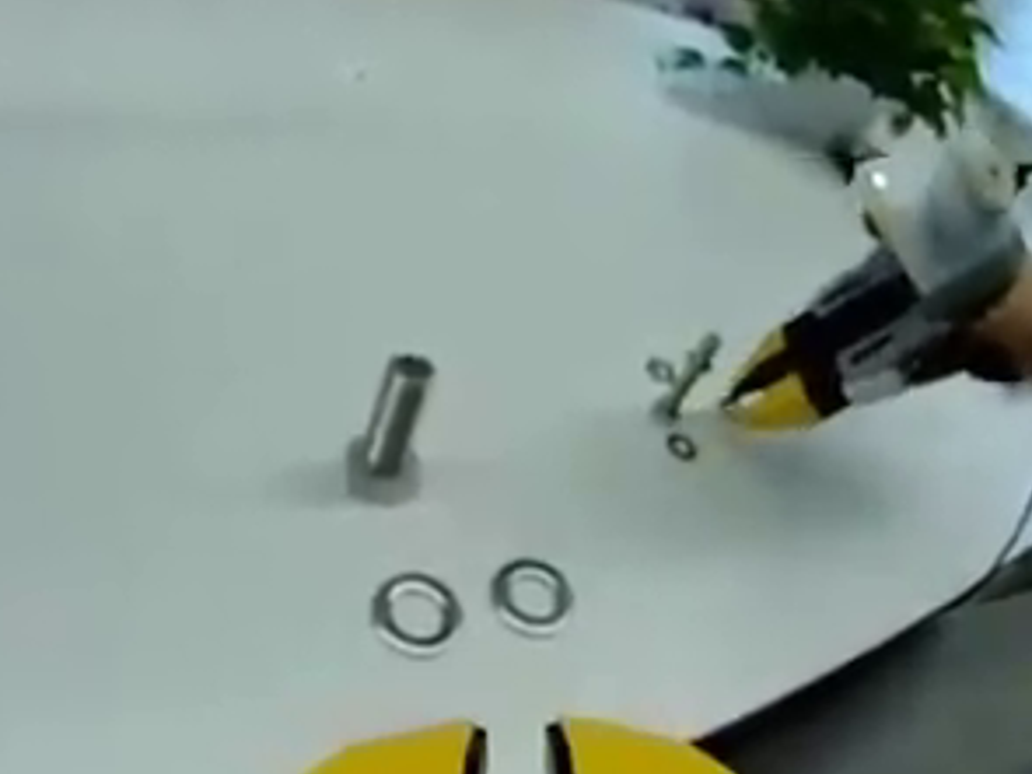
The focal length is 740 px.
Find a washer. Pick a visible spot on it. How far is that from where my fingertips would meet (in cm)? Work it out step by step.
Where the fingertips would meet: at (487, 681), depth ≈ 12.4 cm
Washer: at (407, 590), depth ≈ 29.1 cm
Ahead = object depth - fingertip depth = 29.1 - 12.4 = 16.7 cm
Right of the fingertips ≈ -3.5 cm
Down from the fingertips ≈ 2.8 cm
Straight-line distance = √(ahead² + right² + down²) = √(16.7² + (-3.5)² + 2.8²) = 17.3 cm
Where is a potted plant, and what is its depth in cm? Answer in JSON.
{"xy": [865, 33], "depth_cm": 82.5}
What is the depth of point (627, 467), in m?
0.383
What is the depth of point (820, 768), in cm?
28.2
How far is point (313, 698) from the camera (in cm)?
24.6
